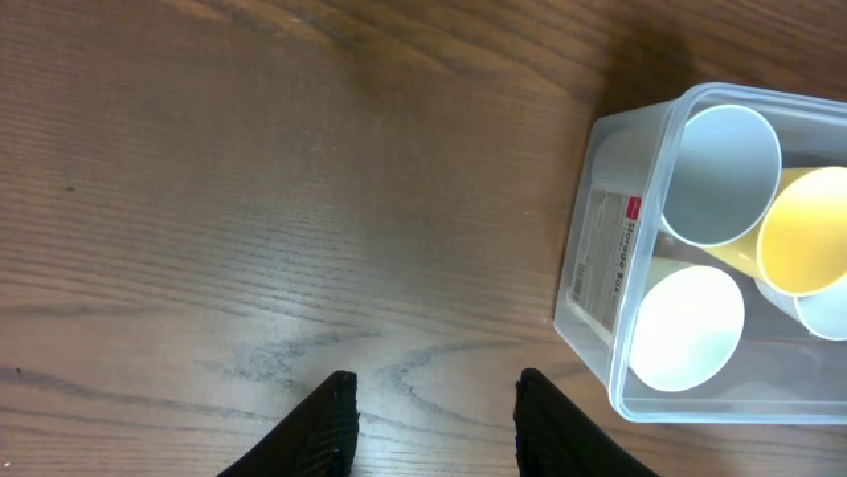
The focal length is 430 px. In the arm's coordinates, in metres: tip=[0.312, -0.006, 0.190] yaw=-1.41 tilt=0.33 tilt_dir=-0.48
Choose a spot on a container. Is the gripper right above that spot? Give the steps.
Container: at (777, 384)
Going straight down, the gripper lands at: (366, 232)
Error right in the image ≈ 0.369 m
Error up in the image ≈ -0.151 m
Image right, in the arm's axes = (cos(yaw), sin(yaw)) = (cos(-1.41), sin(-1.41)) = (0.160, -0.987)
Image up, in the arm's axes = (-sin(yaw), cos(yaw)) = (0.987, 0.160)
Move = error right × image right + error up × image up = 0.369 × (0.160, -0.987) + (-0.151) × (0.987, 0.160) = (-0.090, -0.388) m
Target = tip + move = (0.312, -0.006) + (-0.090, -0.388) = (0.222, -0.394) m
Distance to move = √((-0.090)² + (-0.388)²) = 0.398 m
Lined up (within 0.02 m)? 0.398 ≥ 0.02, so no
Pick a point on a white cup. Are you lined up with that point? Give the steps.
White cup: at (690, 325)
Going straight down, the gripper lands at: (366, 232)
Error right in the image ≈ 0.179 m
Error up in the image ≈ -0.043 m
Image right, in the arm's axes = (cos(yaw), sin(yaw)) = (cos(-1.41), sin(-1.41)) = (0.160, -0.987)
Image up, in the arm's axes = (-sin(yaw), cos(yaw)) = (0.987, 0.160)
Move = error right × image right + error up × image up = 0.179 × (0.160, -0.987) + (-0.043) × (0.987, 0.160) = (-0.014, -0.184) m
Target = tip + move = (0.312, -0.006) + (-0.014, -0.184) = (0.298, -0.190) m
Distance to move = √((-0.014)² + (-0.184)²) = 0.185 m
Lined up (within 0.02 m)? 0.185 ≥ 0.02, so no
